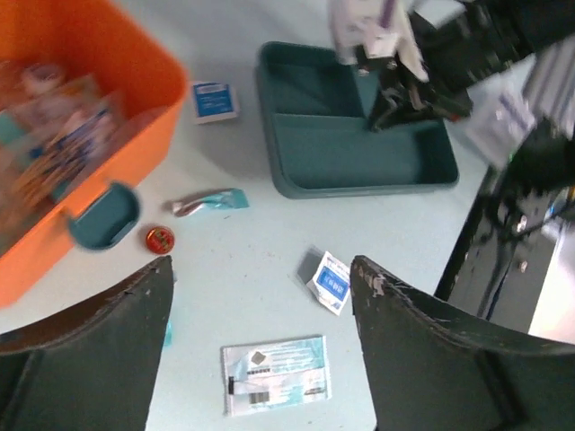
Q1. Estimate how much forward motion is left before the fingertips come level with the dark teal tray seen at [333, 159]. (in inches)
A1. Something like 9.3 inches.

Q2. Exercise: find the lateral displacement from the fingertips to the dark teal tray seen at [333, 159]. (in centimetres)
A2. Roughly 7.8 centimetres to the right.

